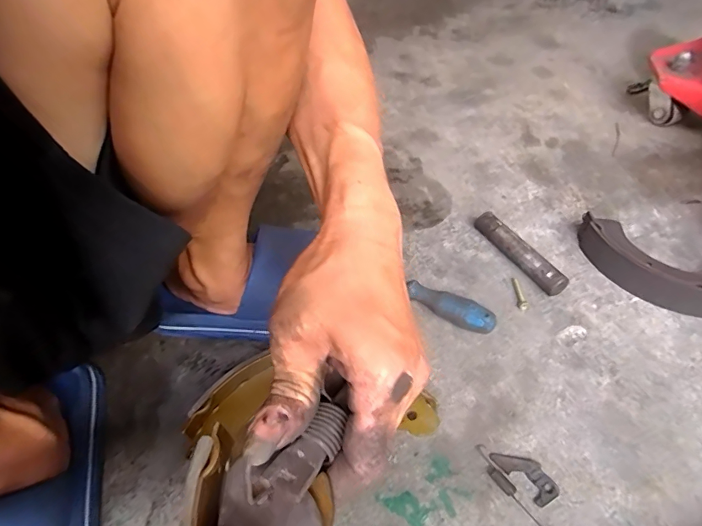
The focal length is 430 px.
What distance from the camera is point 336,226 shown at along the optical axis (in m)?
0.222

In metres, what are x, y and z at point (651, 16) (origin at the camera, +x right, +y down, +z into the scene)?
(0.615, -0.505, 0.859)

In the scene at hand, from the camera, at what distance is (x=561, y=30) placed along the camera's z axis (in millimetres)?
859

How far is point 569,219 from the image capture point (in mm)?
520

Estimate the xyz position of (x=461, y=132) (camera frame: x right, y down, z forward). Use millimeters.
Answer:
(171, -202, 664)

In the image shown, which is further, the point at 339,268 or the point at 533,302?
the point at 533,302

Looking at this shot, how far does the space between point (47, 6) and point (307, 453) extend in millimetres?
200

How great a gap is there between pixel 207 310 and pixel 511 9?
0.938 metres

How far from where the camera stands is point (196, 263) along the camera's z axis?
38.2 cm

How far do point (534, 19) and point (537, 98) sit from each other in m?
0.333

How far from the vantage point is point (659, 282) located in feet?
1.339

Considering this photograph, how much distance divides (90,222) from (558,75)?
0.780 metres

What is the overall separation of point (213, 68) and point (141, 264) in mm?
114

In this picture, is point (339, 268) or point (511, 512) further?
point (511, 512)

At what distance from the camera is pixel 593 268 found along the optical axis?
46.4 cm

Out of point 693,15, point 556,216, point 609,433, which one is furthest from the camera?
point 693,15

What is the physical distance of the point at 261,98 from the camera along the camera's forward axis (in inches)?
8.98

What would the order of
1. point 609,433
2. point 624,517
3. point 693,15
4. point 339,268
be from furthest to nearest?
1. point 693,15
2. point 609,433
3. point 624,517
4. point 339,268

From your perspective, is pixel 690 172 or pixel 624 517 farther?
pixel 690 172

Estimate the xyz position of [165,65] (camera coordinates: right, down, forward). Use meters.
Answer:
(-0.072, -0.077, 0.174)

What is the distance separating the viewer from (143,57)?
0.171 metres

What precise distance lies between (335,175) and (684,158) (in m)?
0.576

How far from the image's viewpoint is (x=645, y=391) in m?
0.372
